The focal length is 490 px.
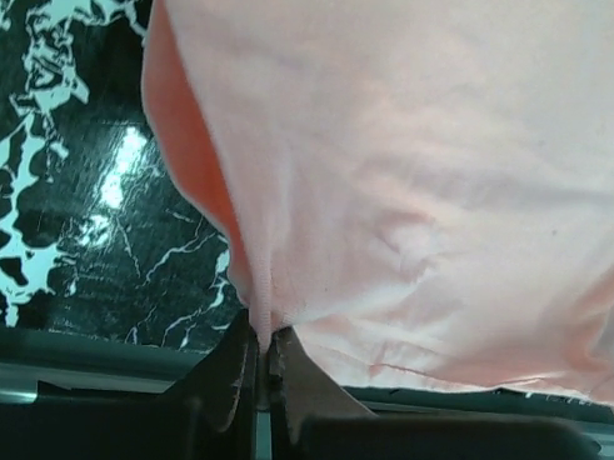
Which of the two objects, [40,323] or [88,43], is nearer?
[88,43]

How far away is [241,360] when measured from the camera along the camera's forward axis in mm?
110

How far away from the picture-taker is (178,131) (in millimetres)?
203

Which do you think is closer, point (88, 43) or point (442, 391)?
point (88, 43)

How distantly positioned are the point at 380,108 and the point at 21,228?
7.00 inches

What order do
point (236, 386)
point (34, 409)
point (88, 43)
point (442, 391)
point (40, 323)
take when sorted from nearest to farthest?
point (34, 409)
point (236, 386)
point (88, 43)
point (40, 323)
point (442, 391)

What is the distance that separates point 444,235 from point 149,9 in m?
0.213

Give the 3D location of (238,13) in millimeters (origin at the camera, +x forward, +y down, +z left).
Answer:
(196, -86, 28)

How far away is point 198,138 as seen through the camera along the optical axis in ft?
0.675

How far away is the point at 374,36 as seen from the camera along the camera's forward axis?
22.9 centimetres

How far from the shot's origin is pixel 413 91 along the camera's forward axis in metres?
0.253

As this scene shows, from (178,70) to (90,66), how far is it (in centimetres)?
3.4

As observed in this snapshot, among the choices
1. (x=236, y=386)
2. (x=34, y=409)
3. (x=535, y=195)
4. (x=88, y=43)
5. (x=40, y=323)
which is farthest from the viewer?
(x=535, y=195)

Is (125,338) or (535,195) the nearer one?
(125,338)

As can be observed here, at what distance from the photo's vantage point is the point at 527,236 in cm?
34.8

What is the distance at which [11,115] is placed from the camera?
183mm

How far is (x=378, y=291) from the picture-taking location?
30.5cm

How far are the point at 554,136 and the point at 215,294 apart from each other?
0.226 m

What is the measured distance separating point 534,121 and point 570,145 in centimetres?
4.1

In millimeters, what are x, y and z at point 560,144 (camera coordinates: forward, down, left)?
(316, -53, -157)

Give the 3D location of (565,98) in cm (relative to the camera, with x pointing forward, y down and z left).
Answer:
(29.9, -7.7, -15.1)

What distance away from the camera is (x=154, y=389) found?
80 millimetres

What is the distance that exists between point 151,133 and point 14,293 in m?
0.101
